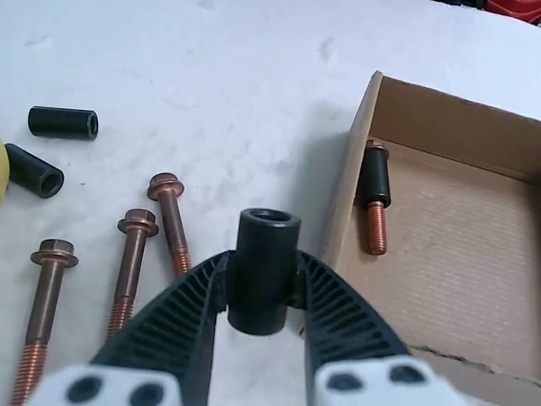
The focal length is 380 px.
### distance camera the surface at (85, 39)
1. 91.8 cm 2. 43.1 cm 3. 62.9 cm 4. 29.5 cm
4. 29.5 cm

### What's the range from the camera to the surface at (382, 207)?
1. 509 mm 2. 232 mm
2. 232 mm

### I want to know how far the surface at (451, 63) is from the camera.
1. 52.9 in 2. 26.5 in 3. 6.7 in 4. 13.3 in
4. 13.3 in

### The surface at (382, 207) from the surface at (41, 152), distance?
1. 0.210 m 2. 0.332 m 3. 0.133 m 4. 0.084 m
1. 0.210 m

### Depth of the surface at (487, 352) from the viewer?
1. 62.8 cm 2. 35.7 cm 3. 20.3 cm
3. 20.3 cm

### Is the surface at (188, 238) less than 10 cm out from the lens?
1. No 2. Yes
1. No

